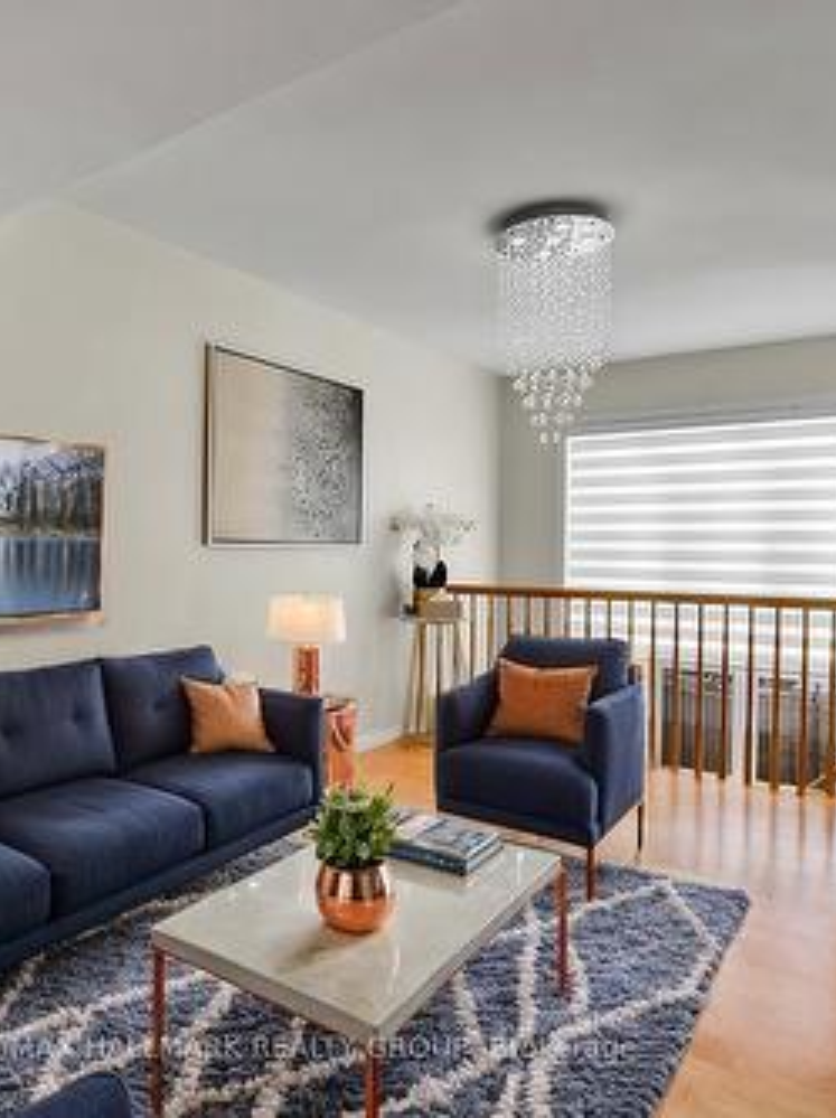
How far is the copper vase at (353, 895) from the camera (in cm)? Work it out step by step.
Opposite edges: (315, 899), (392, 899)
Real size ≈ 17.4 cm
Size in pixels = 392 - 315 = 77 px
Focal length ≈ 830 px
Depth = focal length * real size / size in pixels = 830 * 17.4 / 77 = 187.6 cm
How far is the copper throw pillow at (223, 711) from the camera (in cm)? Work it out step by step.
Opposite edges: (191, 749), (274, 749)
Real size ≈ 33.7 cm
Size in pixels = 274 - 191 = 83 px
Depth = focal length * real size / size in pixels = 830 * 33.7 / 83 = 337.0 cm
